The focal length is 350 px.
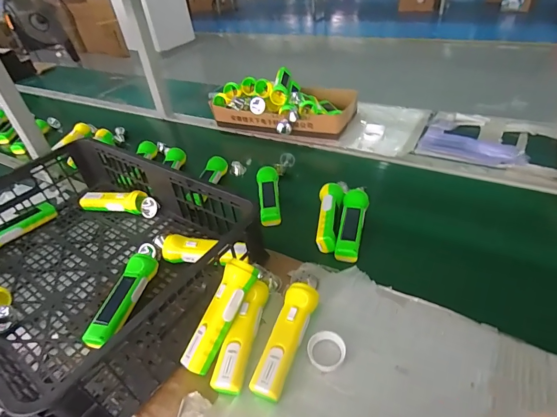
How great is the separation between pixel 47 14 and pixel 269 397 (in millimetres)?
2070

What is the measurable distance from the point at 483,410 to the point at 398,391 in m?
0.10

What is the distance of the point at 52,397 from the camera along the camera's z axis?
0.35 m

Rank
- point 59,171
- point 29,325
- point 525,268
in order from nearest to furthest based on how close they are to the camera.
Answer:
point 29,325 < point 59,171 < point 525,268

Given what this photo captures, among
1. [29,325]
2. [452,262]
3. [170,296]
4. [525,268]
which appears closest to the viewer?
[170,296]

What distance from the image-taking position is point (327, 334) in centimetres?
49.8

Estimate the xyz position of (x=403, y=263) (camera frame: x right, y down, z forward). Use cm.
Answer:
(49.5, 22.0, 138.9)

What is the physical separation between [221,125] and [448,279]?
0.94 meters

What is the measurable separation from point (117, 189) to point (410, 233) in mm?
1051

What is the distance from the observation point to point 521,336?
102.5 cm

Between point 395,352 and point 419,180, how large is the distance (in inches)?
37.47

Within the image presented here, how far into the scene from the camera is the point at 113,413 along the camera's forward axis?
453mm

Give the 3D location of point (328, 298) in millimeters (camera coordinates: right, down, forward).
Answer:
(80, 144, 559)

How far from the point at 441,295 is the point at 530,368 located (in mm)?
862

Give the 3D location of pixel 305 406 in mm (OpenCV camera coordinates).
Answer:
(35, 251, 442)

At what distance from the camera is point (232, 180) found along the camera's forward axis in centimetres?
87.6

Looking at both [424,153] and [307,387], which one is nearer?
[307,387]

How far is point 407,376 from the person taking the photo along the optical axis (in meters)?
0.46

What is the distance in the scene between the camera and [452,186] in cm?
121.8

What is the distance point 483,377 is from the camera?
17.60 inches

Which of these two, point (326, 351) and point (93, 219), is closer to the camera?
point (326, 351)

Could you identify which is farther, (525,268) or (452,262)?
(452,262)

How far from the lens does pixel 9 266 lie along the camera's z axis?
0.67 meters
